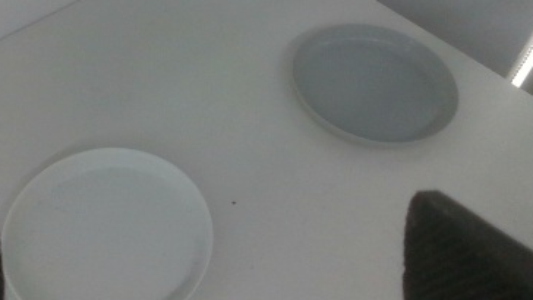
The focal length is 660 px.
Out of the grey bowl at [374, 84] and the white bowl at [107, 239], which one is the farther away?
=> the grey bowl
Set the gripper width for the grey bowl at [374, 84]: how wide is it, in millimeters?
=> 183 mm
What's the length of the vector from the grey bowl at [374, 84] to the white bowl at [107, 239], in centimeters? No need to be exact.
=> 35 cm
